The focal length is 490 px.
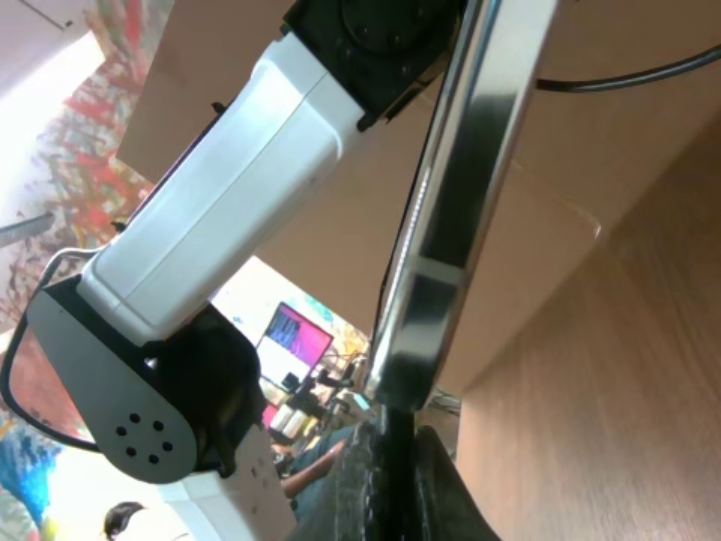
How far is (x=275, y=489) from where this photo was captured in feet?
1.134

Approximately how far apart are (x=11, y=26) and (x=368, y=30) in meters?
2.265

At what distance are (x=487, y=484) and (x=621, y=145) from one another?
19.69 inches

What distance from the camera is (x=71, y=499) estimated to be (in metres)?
2.837

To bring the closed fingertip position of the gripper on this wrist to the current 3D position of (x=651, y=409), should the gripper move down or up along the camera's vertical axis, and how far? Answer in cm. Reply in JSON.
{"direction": "down", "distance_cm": 9.0}

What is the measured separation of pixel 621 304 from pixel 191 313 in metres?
0.500

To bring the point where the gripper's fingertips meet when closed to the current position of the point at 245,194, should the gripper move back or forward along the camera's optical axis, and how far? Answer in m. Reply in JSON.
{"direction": "forward", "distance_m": 0.144}

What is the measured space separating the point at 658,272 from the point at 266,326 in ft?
6.305

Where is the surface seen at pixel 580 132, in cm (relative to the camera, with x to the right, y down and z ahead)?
(31.5, -19.7, 67.0)

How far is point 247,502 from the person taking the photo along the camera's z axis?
0.314 m

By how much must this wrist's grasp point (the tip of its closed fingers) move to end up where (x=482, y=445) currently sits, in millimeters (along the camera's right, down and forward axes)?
(167, 216, 589)

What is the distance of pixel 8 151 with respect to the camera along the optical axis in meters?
2.139

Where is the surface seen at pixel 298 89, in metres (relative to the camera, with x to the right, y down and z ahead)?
(-0.026, -0.078, 0.214)

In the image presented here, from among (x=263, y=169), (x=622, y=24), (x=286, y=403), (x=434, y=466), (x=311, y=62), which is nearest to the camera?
(x=434, y=466)

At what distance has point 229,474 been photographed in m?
0.300

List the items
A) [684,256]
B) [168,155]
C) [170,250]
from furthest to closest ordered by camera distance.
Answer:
[168,155]
[684,256]
[170,250]

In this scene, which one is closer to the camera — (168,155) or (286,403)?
(168,155)

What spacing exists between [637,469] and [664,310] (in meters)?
0.178

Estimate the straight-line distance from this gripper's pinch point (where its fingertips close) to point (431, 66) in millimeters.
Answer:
164

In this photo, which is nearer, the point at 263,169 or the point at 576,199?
the point at 263,169

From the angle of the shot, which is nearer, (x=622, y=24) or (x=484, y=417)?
(x=622, y=24)

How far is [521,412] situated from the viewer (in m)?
0.635

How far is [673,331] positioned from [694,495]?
0.172 meters

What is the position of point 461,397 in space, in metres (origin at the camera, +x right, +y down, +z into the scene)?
(0.188, 0.233, 0.885)

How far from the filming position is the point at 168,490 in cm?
30.3

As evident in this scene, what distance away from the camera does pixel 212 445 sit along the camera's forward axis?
290 mm

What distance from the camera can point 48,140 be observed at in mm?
2259
